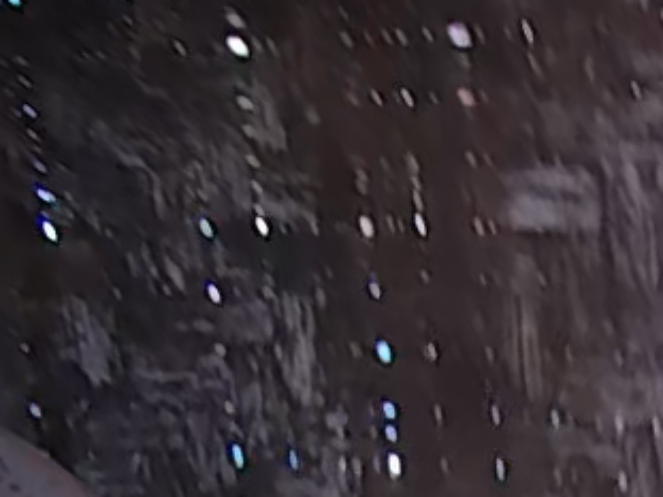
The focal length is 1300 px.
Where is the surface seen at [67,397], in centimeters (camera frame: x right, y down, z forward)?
(-16.1, 9.1, 78.5)

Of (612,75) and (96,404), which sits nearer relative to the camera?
(612,75)

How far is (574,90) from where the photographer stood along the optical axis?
0.669 m

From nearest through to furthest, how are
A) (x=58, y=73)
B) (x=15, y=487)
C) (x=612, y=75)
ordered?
1. (x=15, y=487)
2. (x=612, y=75)
3. (x=58, y=73)

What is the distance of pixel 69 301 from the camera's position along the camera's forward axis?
2.493 feet

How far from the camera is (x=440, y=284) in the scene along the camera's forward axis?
714 millimetres

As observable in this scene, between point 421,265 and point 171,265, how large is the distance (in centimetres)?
14.1

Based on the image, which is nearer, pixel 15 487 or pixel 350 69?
pixel 15 487

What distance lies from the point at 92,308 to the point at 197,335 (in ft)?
0.213

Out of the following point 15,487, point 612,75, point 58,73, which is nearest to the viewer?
point 15,487

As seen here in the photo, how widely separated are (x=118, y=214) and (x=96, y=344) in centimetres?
8.3

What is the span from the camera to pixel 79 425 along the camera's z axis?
0.786m

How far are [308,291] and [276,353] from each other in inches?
1.64

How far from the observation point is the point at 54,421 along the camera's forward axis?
781mm

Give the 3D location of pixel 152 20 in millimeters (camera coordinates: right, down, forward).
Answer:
(-98, -125, 713)

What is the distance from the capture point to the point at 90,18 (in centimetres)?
71.9

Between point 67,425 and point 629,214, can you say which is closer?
point 629,214

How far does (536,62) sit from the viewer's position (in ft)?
2.204

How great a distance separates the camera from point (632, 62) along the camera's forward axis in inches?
26.02

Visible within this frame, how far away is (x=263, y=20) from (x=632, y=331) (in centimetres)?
25.5

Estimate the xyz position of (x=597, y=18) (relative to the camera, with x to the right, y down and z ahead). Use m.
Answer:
(0.133, -0.115, 0.662)

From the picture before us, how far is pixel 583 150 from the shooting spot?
0.674 m

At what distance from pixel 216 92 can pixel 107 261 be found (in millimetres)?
118
